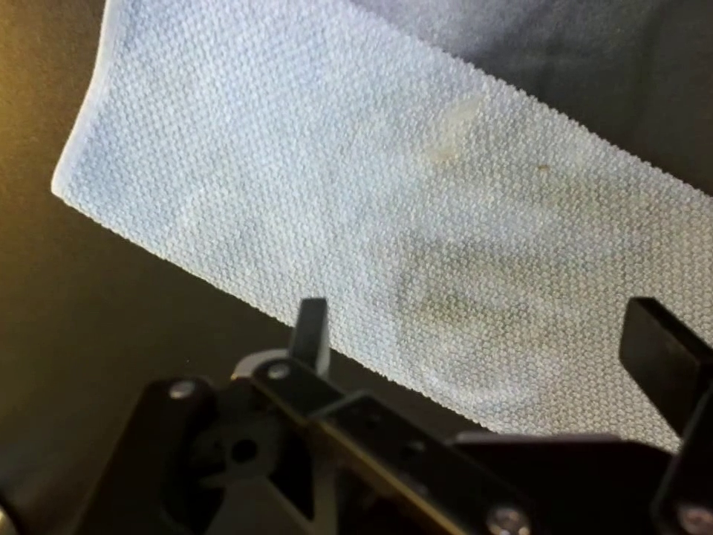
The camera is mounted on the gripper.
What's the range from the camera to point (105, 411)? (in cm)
Maybe 39.5 cm.

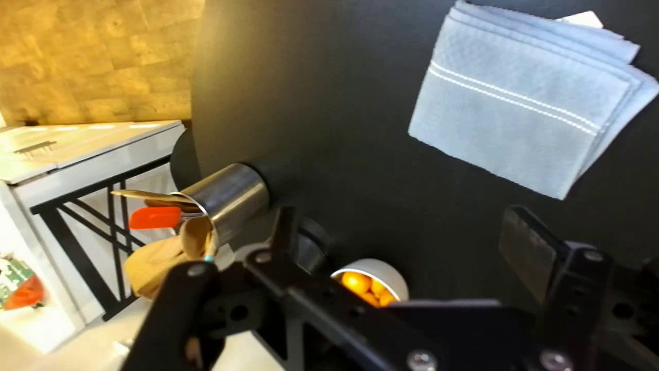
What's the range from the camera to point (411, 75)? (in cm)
Maybe 52.9 cm.

